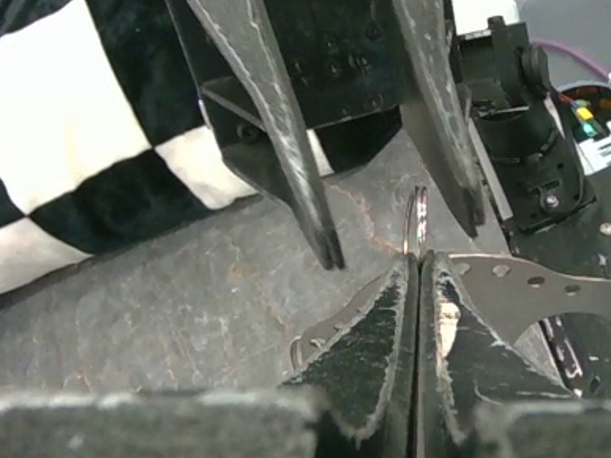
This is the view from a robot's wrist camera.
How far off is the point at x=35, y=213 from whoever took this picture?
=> 723 millimetres
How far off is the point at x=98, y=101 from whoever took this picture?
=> 676 millimetres
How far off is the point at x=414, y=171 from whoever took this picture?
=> 672 millimetres
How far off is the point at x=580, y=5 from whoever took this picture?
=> 695 millimetres
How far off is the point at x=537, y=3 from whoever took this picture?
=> 729 millimetres
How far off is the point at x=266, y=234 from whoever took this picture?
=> 724 millimetres
